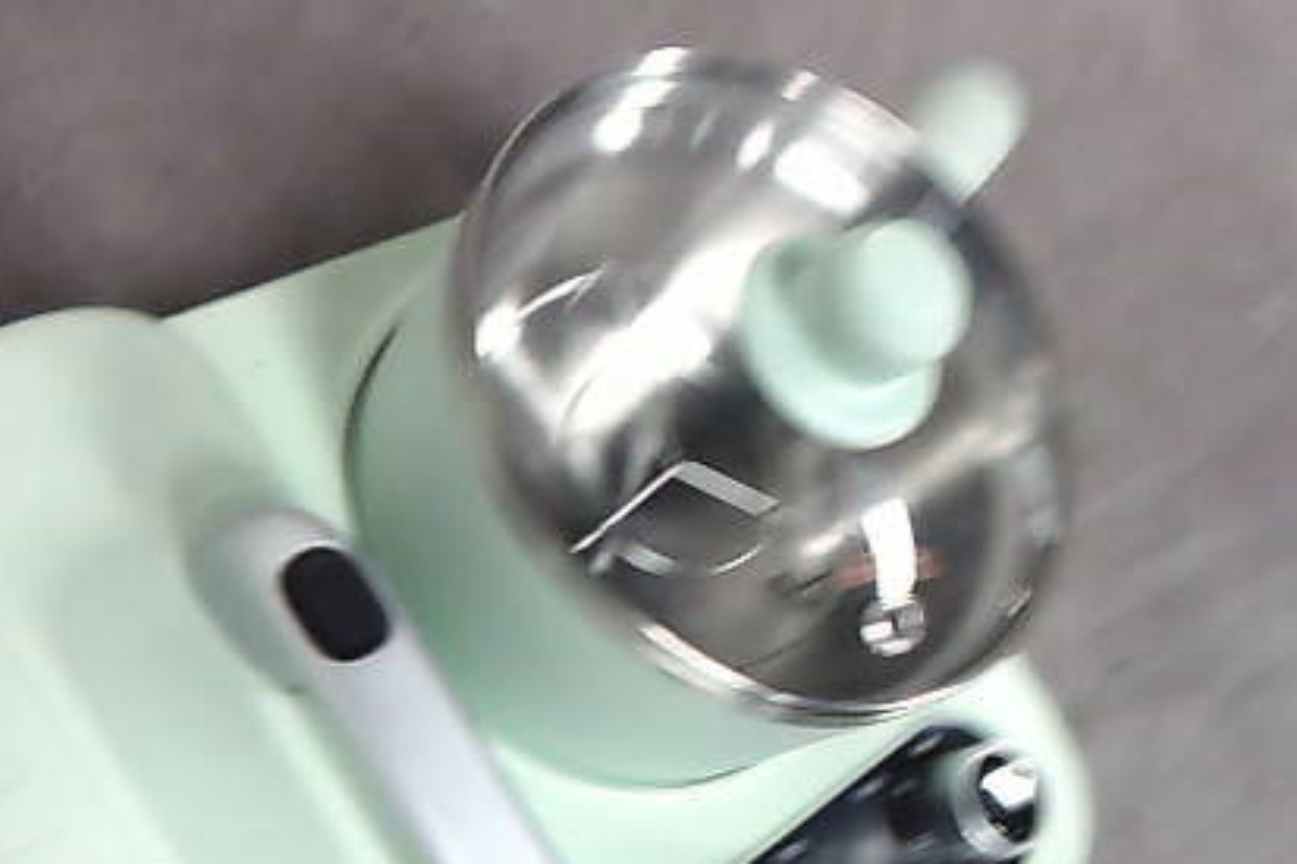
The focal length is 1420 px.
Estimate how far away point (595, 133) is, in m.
0.314
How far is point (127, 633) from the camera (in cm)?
28.8
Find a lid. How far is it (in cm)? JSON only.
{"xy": [752, 350], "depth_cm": 29.0}
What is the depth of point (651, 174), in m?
0.330
